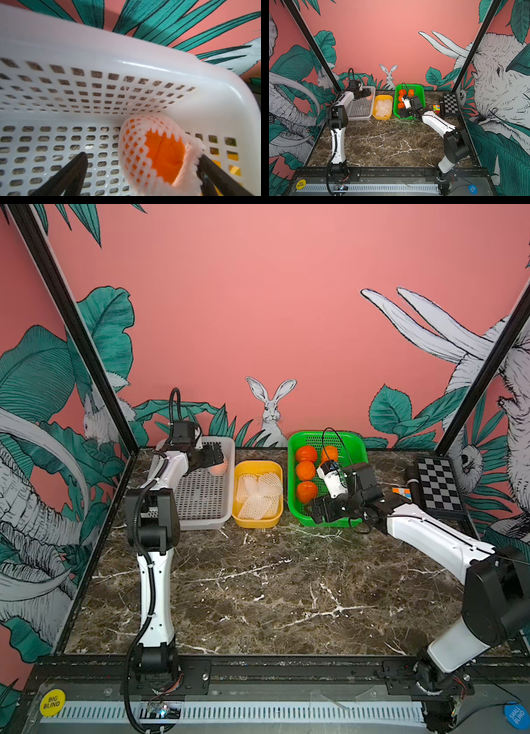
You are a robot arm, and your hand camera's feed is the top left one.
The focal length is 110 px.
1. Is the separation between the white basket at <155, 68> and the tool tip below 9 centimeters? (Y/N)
Y.
